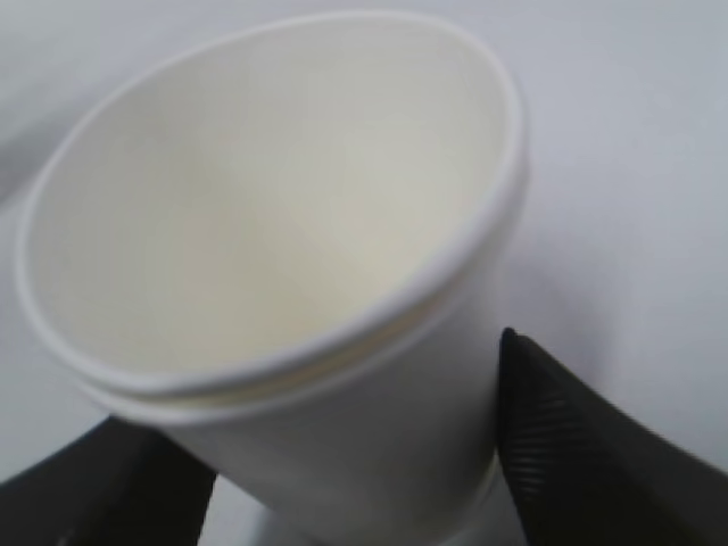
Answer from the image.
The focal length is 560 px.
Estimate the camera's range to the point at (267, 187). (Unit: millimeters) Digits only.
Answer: 121
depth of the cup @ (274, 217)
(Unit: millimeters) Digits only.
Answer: 126
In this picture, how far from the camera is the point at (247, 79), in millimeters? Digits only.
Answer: 107
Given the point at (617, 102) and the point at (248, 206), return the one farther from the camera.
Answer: point at (617, 102)
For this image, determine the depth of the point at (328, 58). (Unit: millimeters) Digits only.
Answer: 104
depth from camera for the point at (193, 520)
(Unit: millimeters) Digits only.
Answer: 97
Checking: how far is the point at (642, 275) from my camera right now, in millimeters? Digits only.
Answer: 157
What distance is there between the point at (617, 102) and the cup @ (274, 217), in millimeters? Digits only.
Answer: 156
